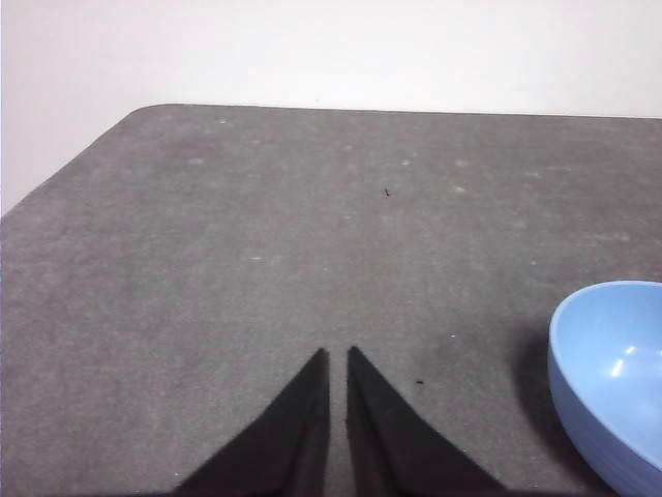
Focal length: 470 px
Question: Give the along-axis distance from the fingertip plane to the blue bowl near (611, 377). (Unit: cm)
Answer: 12.1cm

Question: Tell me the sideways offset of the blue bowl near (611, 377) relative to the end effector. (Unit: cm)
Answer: right 15.4cm

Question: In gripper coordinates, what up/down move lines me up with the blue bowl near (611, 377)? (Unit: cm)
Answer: down 9.2cm

